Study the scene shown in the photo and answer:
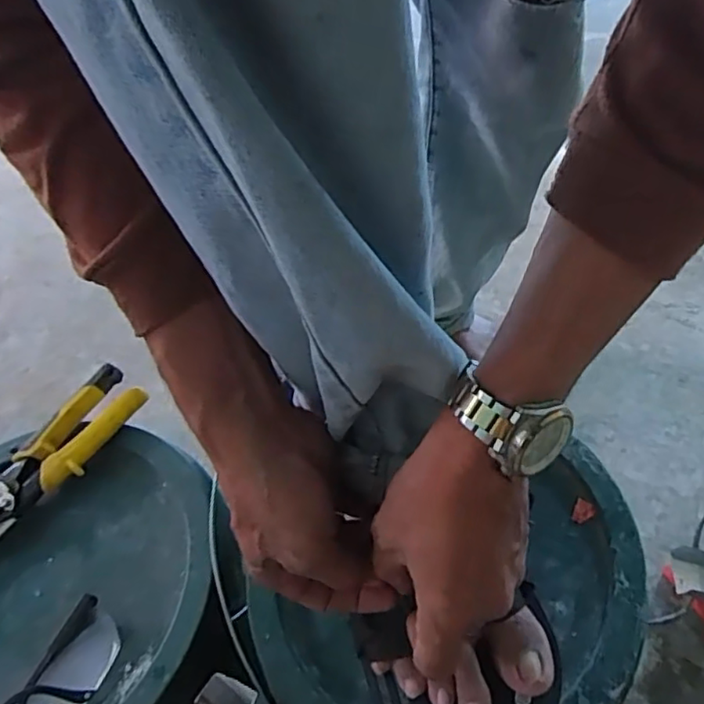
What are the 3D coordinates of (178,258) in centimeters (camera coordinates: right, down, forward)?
(-8.9, -4.9, 33.2)

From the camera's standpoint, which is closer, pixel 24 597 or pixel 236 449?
pixel 236 449

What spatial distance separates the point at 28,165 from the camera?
1.032 ft

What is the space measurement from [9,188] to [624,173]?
5.047 ft

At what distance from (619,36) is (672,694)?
2.377 feet

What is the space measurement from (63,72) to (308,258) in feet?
0.519

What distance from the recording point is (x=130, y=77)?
0.195 m

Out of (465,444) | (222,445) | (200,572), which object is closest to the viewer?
(465,444)

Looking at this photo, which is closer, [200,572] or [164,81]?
[164,81]

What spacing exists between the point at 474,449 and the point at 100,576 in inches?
14.93

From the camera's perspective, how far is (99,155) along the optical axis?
0.306 metres

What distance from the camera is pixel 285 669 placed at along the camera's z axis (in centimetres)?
45.5

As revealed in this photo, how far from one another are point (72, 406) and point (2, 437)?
1.816 ft

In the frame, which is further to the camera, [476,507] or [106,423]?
[106,423]

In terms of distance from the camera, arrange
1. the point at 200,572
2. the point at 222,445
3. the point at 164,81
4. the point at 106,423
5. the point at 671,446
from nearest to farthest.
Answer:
the point at 164,81, the point at 222,445, the point at 200,572, the point at 106,423, the point at 671,446

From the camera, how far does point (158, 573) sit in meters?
0.526

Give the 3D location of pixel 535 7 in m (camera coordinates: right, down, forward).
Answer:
(0.144, -0.269, 0.467)

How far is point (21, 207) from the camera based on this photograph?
143.1cm

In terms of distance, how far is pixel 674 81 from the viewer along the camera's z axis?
22.3cm

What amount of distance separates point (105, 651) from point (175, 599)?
59 millimetres

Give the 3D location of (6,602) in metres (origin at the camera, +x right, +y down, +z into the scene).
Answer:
(-0.282, 0.207, 0.542)

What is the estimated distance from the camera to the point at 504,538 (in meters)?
0.316

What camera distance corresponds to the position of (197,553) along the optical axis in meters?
0.512
